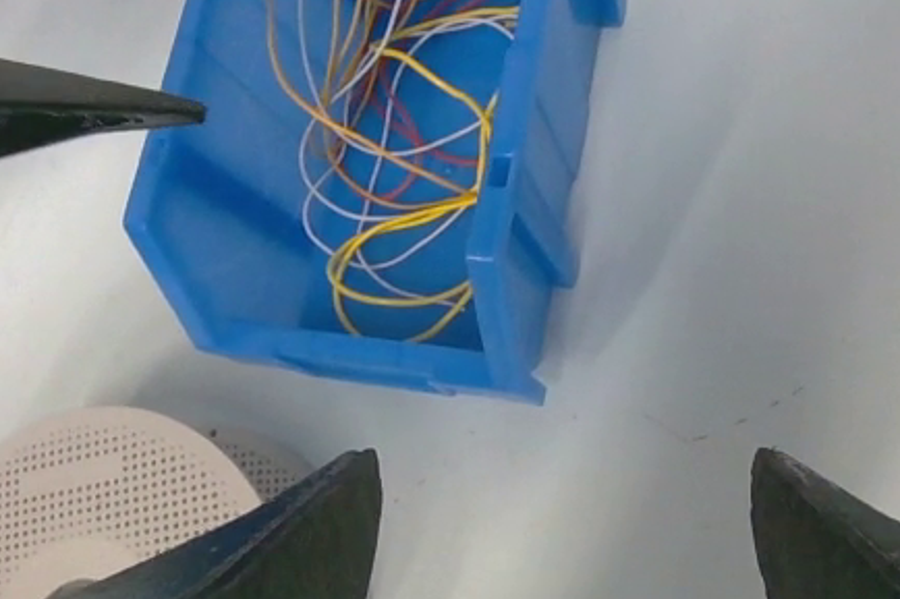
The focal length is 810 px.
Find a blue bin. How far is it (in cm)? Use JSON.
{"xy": [220, 241], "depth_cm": 34.4}
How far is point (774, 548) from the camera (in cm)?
13.4
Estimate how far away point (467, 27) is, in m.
0.410
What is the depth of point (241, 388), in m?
0.407
